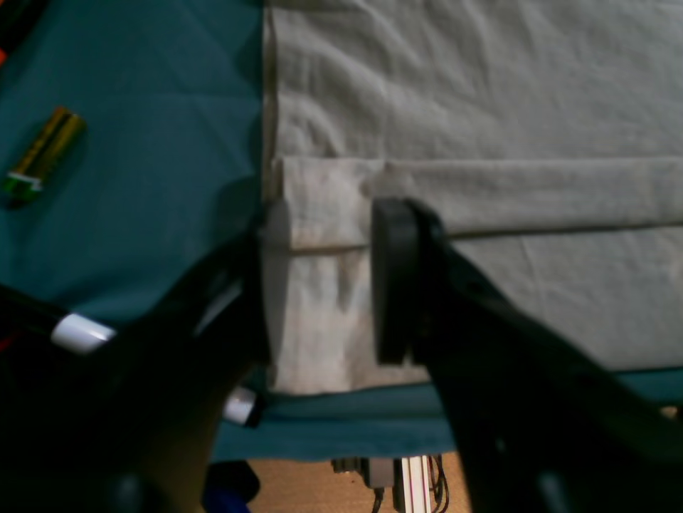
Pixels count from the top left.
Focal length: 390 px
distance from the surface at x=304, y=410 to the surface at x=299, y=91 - 17.3cm
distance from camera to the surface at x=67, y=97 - 20.9cm
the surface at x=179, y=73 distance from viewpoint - 21.5cm
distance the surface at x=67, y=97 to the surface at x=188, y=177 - 7.9cm
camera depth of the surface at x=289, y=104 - 21.6cm
